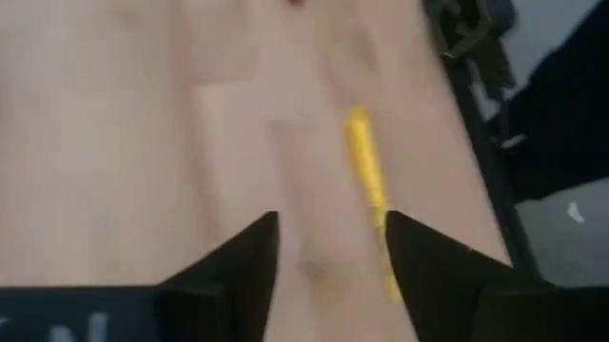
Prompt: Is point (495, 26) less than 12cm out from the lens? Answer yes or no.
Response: No.

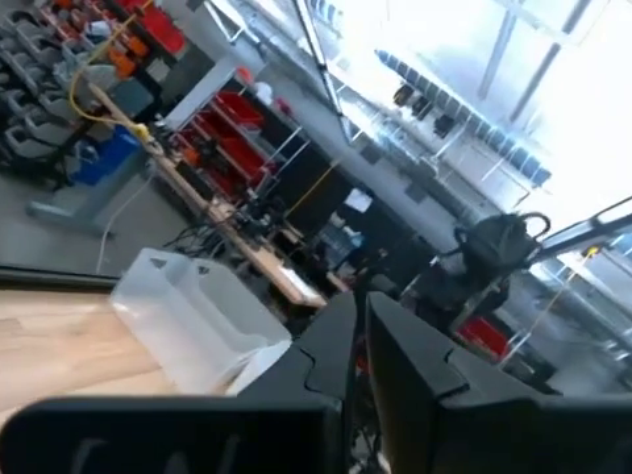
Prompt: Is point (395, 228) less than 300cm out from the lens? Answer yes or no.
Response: No.

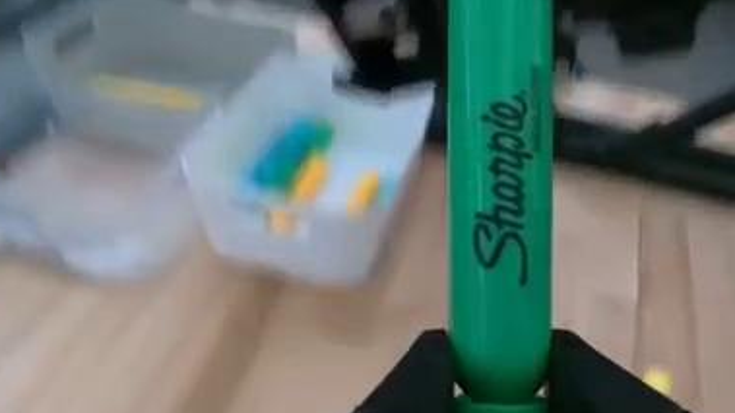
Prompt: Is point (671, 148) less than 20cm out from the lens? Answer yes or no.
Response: No.

